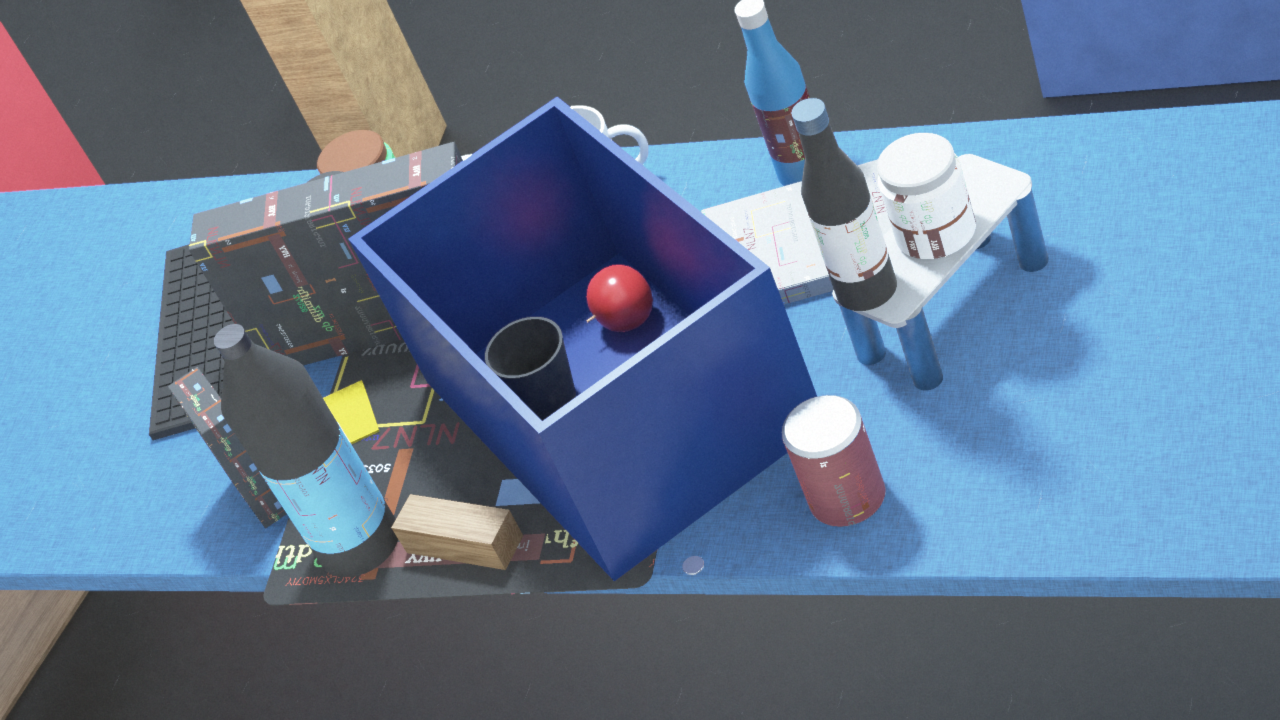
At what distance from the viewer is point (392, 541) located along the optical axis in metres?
2.22

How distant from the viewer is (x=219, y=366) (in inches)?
97.22

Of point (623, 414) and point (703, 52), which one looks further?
point (703, 52)

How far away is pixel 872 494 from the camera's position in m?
2.05

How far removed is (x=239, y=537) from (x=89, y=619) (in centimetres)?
112.4

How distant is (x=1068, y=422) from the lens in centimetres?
207.7

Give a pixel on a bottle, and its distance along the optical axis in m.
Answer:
(842, 214), 2.019 m

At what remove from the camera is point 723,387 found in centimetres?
205.8

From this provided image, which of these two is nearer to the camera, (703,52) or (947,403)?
(947,403)

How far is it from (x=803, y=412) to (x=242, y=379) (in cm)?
51.5

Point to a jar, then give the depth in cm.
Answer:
(925, 196), 206.5 cm

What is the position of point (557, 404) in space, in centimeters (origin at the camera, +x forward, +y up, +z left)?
(226.2, -4.5, 8.4)

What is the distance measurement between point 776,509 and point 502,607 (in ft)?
3.48

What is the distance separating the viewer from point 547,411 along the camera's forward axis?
226.5cm

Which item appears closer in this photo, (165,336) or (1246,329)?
(1246,329)

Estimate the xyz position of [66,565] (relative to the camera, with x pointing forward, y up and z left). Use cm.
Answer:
(235.2, -21.7, 60.6)

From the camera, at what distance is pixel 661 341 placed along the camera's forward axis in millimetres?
1989

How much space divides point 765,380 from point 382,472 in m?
0.45

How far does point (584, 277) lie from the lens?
2406mm
